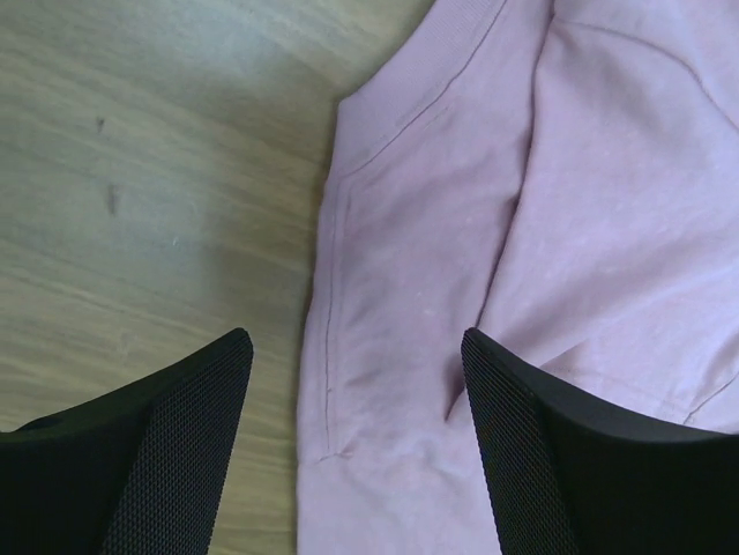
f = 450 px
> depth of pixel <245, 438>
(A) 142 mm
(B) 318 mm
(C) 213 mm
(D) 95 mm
(C) 213 mm
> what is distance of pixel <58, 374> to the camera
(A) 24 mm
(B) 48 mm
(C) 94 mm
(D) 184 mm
(D) 184 mm
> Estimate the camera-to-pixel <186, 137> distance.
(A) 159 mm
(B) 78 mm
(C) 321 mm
(A) 159 mm
